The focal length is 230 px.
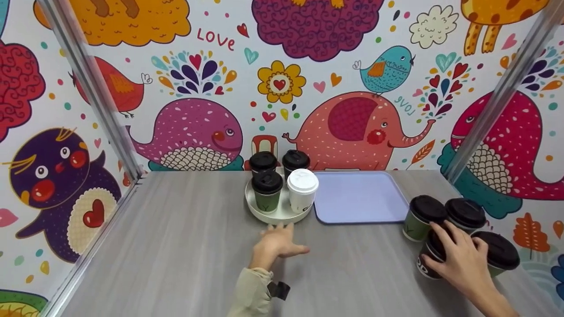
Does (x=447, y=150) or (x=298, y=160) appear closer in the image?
(x=298, y=160)

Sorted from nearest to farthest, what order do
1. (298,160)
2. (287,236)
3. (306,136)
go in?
(287,236) < (298,160) < (306,136)

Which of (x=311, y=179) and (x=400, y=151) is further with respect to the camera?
(x=400, y=151)

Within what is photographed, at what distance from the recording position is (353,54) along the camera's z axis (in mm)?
638

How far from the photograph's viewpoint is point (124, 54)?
622 millimetres

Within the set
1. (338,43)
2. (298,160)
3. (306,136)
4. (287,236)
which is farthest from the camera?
(306,136)

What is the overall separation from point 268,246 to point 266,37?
0.513 metres

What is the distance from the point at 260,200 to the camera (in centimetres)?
66.4

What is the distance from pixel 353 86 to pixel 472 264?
0.510m

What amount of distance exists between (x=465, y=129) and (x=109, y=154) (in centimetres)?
120.4

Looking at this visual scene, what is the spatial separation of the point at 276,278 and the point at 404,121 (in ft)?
2.054

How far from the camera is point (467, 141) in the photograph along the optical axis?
2.654 ft

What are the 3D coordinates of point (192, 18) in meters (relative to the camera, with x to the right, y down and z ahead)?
(-0.225, -0.342, 0.577)

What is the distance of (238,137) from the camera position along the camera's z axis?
0.786 metres

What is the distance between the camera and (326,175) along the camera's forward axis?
0.835 meters

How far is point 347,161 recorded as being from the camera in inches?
34.02

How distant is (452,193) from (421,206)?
337mm

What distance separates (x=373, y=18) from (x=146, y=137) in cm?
77.8

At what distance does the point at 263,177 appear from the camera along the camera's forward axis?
63.2 cm

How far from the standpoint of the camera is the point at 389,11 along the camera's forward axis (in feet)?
1.886

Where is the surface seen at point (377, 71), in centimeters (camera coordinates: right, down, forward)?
(27.7, -24.1, 66.6)

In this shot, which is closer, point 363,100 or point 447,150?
point 363,100

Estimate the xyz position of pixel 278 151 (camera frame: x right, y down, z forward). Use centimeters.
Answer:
(-1.3, -1.0, 82.8)
